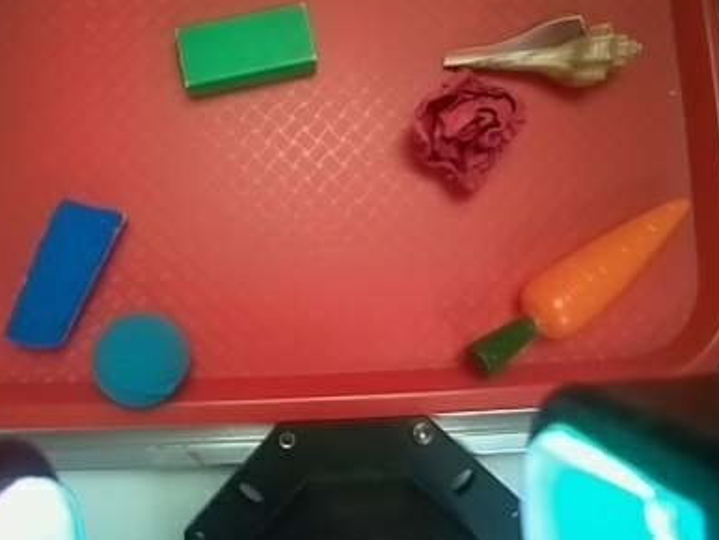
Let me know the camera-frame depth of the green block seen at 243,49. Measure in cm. ~27.7 centimetres
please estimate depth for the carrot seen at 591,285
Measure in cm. ~27.9 centimetres
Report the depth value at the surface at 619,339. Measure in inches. ~11.8 inches
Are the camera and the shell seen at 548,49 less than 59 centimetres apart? yep
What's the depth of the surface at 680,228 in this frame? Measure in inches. ~12.0 inches
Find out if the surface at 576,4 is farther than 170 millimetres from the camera yep
